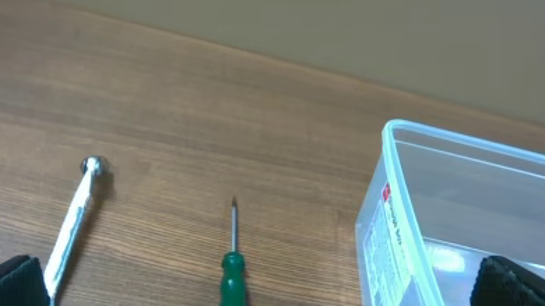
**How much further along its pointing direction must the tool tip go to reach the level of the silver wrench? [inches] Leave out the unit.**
8.4

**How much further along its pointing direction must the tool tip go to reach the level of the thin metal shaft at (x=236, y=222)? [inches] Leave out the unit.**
7.9

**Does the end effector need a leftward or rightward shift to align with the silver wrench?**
left

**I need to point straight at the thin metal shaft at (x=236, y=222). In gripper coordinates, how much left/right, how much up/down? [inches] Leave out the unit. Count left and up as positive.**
[0.8, -5.9]

